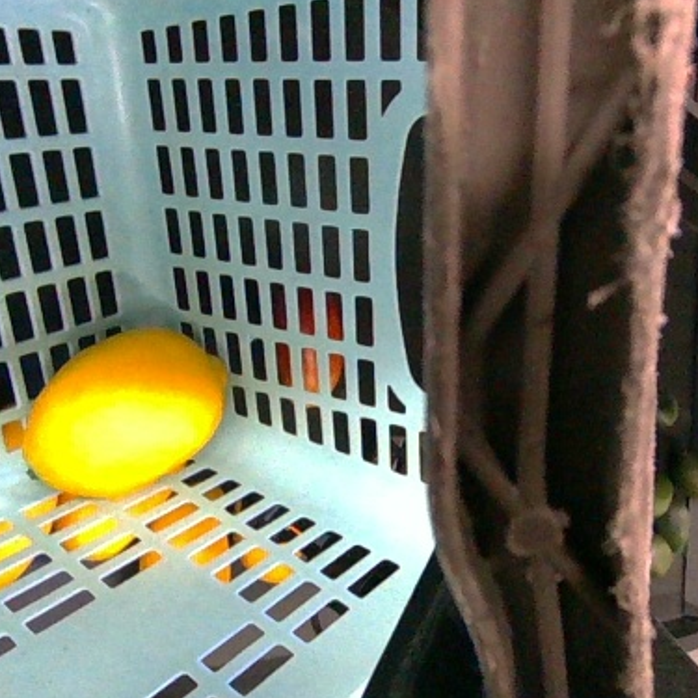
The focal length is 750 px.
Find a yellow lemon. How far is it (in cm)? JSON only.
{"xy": [123, 414], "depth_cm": 29.1}
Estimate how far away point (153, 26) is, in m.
0.283
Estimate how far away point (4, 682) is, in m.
0.224
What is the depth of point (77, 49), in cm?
28.7
